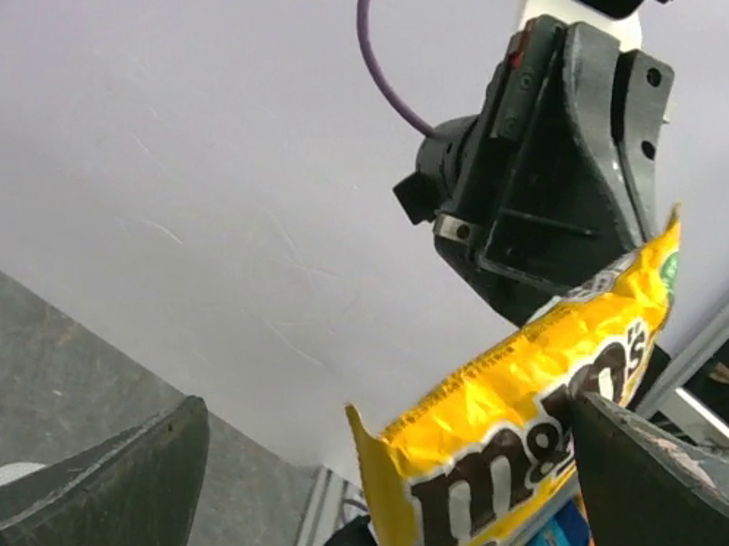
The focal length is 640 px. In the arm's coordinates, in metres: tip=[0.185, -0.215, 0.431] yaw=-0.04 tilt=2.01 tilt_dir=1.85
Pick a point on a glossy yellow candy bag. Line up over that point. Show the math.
Glossy yellow candy bag: pixel (498, 442)
Where the gripper would land: below the picture
Gap right in the picture ≈ 0.022 m
Gap up in the picture ≈ -0.012 m (measured in the arm's xy plane; from this camera angle, the point appears above the landing spot)
Picture right, in the arm's axes = (cos(yaw), sin(yaw)) = (cos(-0.04), sin(-0.04)) = (0.999, -0.040)
Picture up, in the arm's axes = (-sin(yaw), cos(yaw)) = (0.040, 0.999)
Move = gap right × picture right + gap up × picture up = 0.022 × (0.999, -0.040) + (-0.012) × (0.040, 0.999) = (0.021, -0.013) m
Target = tip + move = (0.185, -0.215) + (0.021, -0.013) = (0.206, -0.228) m
Distance to move = √(0.021² + (-0.013)²) = 0.025 m
Lined up before the move (within 0.02 m)? 0.025 ≥ 0.02, so no
